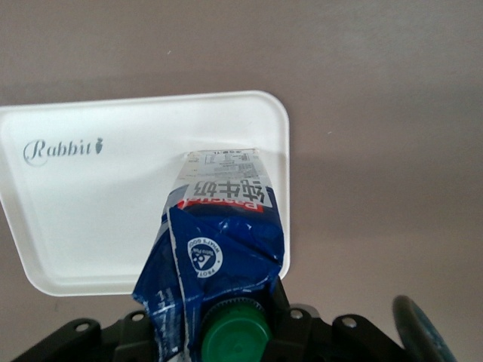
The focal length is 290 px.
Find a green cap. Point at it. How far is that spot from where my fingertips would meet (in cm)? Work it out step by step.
Where the fingertips would meet: at (224, 288), depth ≈ 16.4 cm
Green cap: at (237, 333), depth ≈ 10.7 cm
Forward = object depth - fingertip depth = 10.7 - 16.4 = -5.7 cm
Right of the fingertips ≈ 0.9 cm
Down from the fingertips ≈ -0.4 cm
Total distance = √(forward² + right² + down²) = √((-5.7)² + 0.9² + (-0.4)²) = 5.8 cm
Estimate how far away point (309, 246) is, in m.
0.34
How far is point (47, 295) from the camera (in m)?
0.36
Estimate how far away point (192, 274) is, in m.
0.12
